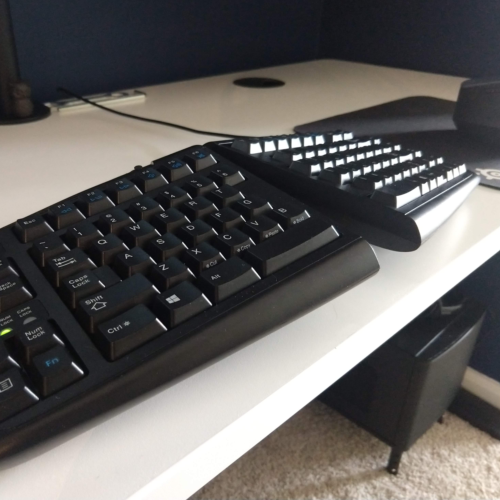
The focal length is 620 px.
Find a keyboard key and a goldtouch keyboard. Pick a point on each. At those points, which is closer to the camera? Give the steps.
Keyboard key: pixel (289, 246), depth ~ 28.4 cm
Goldtouch keyboard: pixel (114, 297), depth ~ 25.3 cm
Compare the depths: 25.3 < 28.4
Answer: goldtouch keyboard
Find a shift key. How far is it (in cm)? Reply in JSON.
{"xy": [114, 301], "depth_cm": 25.2}
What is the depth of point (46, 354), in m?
0.233
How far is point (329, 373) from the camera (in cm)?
27.2
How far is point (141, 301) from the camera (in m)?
0.256
